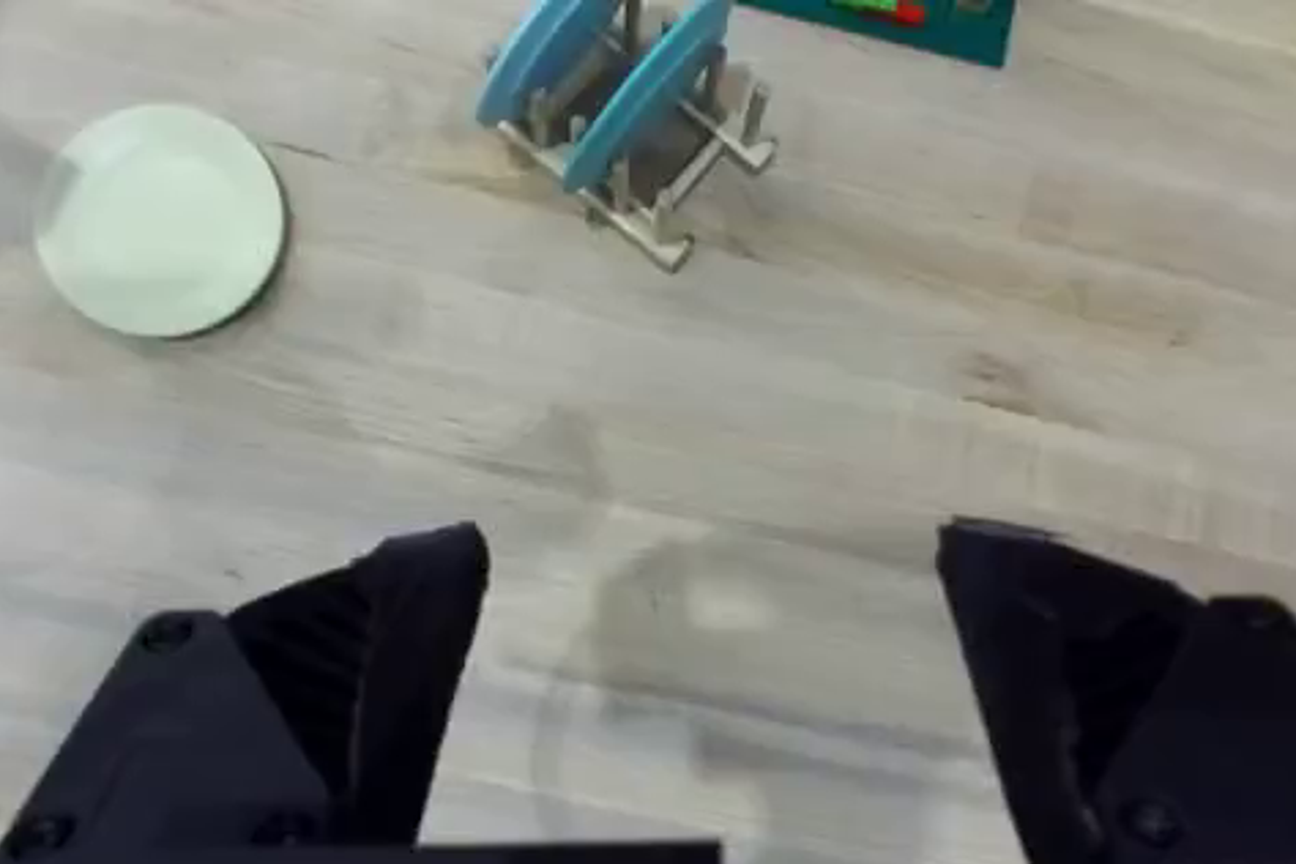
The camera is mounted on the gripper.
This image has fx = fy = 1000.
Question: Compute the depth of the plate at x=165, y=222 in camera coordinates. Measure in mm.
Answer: 489 millimeters, roughly.

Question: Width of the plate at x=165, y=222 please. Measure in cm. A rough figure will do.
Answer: About 12 centimeters, judging by the image.

